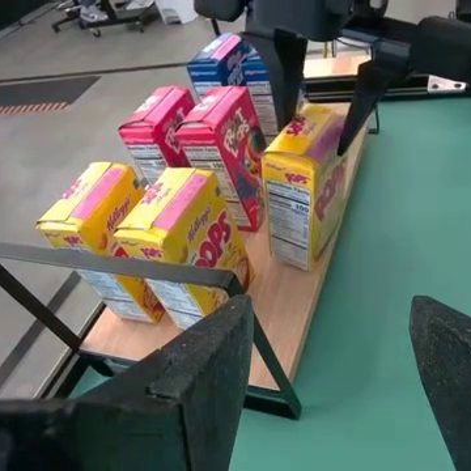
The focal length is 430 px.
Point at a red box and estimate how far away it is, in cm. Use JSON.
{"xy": [219, 132], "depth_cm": 35.2}
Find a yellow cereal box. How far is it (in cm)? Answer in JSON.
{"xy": [83, 217], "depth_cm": 29.5}
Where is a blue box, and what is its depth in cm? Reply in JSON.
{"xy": [213, 67], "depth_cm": 44.4}
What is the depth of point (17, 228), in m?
2.11
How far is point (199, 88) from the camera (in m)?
0.47
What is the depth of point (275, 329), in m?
0.34
